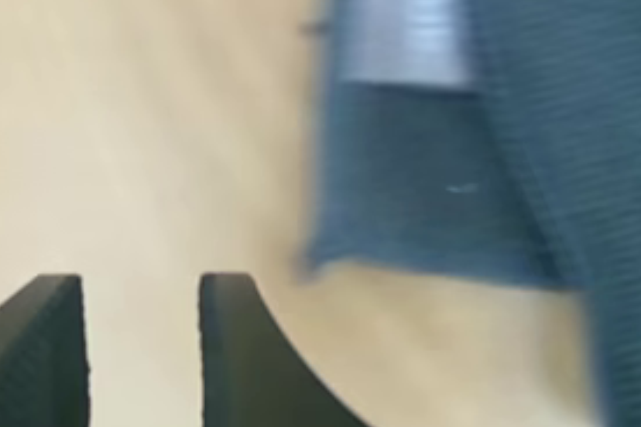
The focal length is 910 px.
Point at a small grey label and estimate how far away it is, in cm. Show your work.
Location: (405, 26)
Endpoints: (351, 3), (461, 3)
Span in pixels = 461 - 351 = 110 px
True span ~ 2.0 cm
Depth = focal length * true span / span in pixels = 910 * 2.0 / 110 = 16.5 cm
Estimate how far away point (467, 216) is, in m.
0.163
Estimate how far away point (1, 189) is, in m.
0.187
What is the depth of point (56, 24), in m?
0.188
